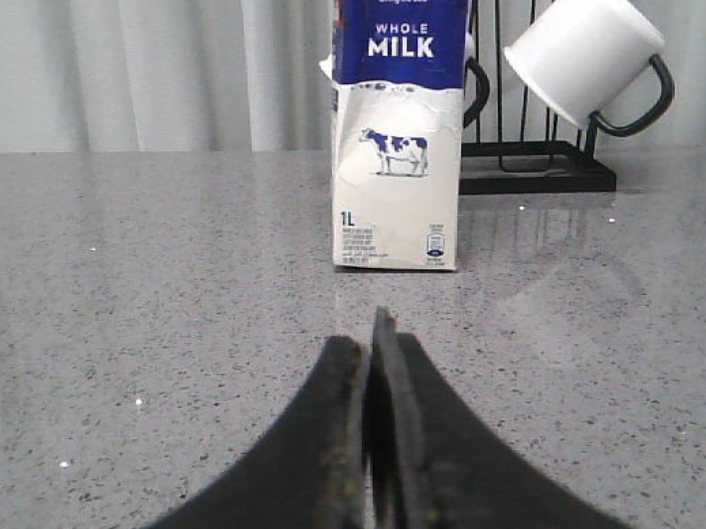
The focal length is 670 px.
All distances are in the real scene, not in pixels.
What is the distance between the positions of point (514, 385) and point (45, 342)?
227mm

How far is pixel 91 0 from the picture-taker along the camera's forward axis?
25.95 inches

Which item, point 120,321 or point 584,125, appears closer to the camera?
point 120,321

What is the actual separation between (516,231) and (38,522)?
34.5cm

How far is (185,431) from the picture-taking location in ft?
0.891

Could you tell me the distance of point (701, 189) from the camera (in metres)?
0.560

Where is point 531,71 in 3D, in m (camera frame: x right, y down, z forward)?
(0.136, -0.148, 0.504)

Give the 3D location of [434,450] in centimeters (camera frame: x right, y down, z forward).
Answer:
(1.1, 2.4, 8.9)

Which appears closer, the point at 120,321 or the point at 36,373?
the point at 36,373

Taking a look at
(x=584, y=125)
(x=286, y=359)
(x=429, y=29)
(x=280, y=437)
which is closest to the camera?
(x=280, y=437)

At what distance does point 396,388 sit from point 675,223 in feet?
1.458

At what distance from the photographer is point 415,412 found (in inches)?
3.78

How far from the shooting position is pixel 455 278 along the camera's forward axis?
401mm

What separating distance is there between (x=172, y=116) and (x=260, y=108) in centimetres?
9.3

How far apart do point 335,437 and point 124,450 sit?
0.653ft

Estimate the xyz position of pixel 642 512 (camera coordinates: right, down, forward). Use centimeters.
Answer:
(9.6, 8.2, 22.8)

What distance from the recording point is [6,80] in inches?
26.73

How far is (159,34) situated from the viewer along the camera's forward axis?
66.7 centimetres

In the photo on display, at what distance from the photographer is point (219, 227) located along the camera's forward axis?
49.1cm

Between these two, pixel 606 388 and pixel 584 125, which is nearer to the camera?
pixel 606 388

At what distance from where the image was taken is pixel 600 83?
49.9 cm

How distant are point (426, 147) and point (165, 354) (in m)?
0.176

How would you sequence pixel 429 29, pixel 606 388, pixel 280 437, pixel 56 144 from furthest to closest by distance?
pixel 56 144, pixel 429 29, pixel 606 388, pixel 280 437
